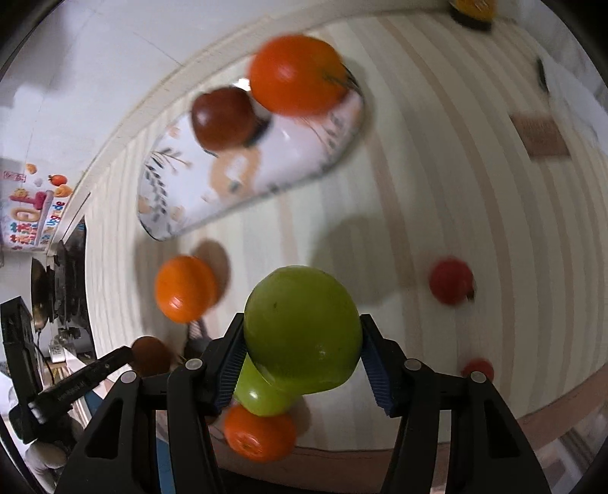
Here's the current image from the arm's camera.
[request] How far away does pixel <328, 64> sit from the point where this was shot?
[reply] 0.113 m
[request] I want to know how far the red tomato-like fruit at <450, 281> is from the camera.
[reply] 0.129 m
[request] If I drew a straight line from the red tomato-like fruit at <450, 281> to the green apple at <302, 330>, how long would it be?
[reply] 0.103 m
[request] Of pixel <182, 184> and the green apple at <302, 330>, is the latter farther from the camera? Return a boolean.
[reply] false
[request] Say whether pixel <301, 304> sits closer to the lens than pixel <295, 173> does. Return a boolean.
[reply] true
